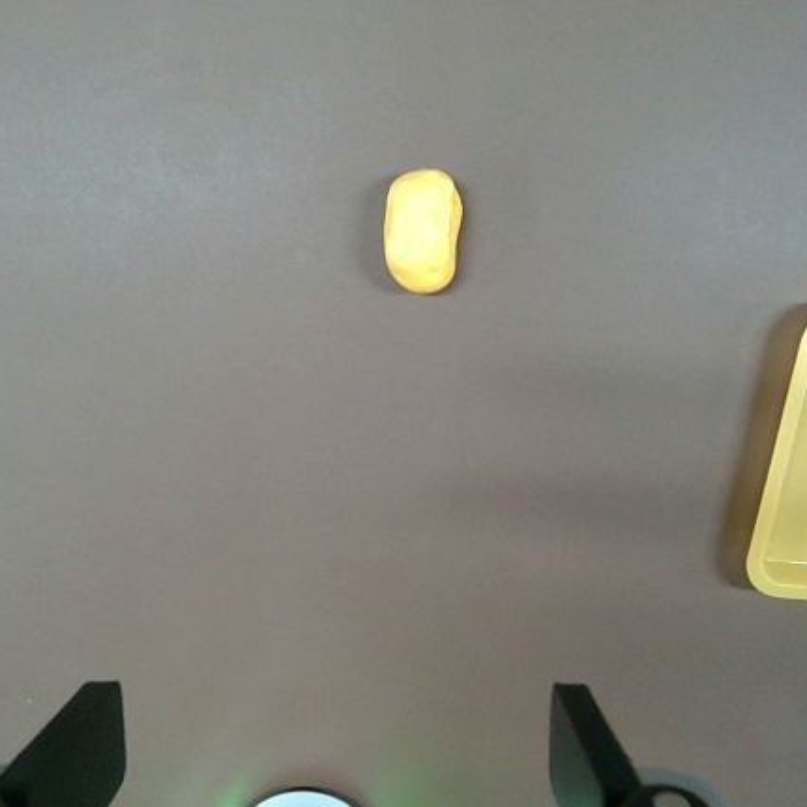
<question>how far is the potato in front of gripper along the direction its pointing</question>
<answer>~39.2cm.</answer>
<question>how far is the potato off the gripper line vertically in the hand cam</question>
<answer>Up: 19.5cm.</answer>
<question>Is the potato located at the right of the gripper, in this picture? Return a boolean.</question>
<answer>True</answer>
